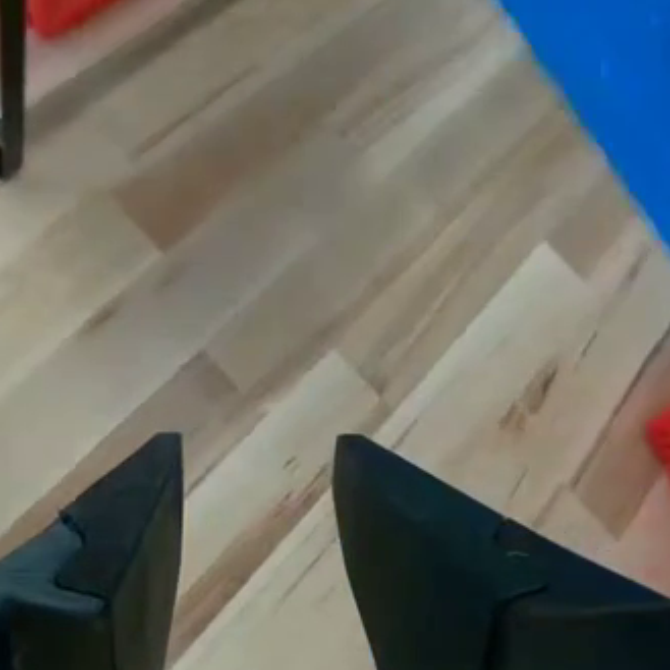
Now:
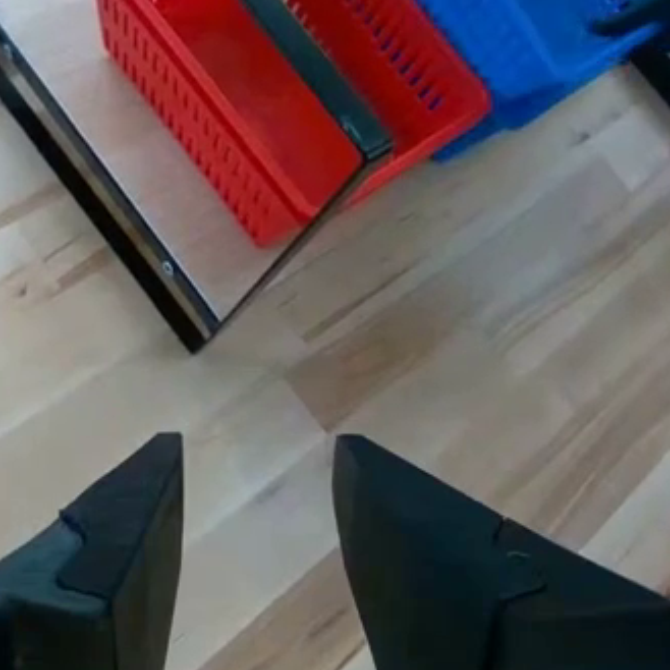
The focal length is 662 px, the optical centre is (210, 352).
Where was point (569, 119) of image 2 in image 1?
out of view
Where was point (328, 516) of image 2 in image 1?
[172, 335]
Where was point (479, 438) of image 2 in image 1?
[335, 244]
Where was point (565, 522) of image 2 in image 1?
[433, 320]
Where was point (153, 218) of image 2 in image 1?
out of view
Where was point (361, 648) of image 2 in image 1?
[218, 464]
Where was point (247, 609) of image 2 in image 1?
[88, 437]
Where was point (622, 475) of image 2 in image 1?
[492, 269]
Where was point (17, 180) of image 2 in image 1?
out of view
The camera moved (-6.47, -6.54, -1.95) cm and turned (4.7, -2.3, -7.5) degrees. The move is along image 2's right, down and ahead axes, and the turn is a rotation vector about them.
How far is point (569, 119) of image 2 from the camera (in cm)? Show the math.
In image 1: out of view, so can't triangulate
Depth by eye ≈ 44.8 cm
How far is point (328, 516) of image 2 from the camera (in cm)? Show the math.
In image 1: (172, 335)
Lens distortion: small
Without the rotation = (172, 335) rotated by (-4.7, 2.3, 7.5) degrees = (198, 386)
Disparity in x = 198 − 328 = -130 px
Pixels from centre = 198 − 210 = -12 px
Depth = (focal length × move right − pixels from centre × move ahead) ÷ disparity = (662 × (-6.47) − (-12) × (-1.95)) ÷ (-130) = (-4283.14 − 23.4) ÷ (-130) = -4306.54 ÷ (-130) = 33.1 cm
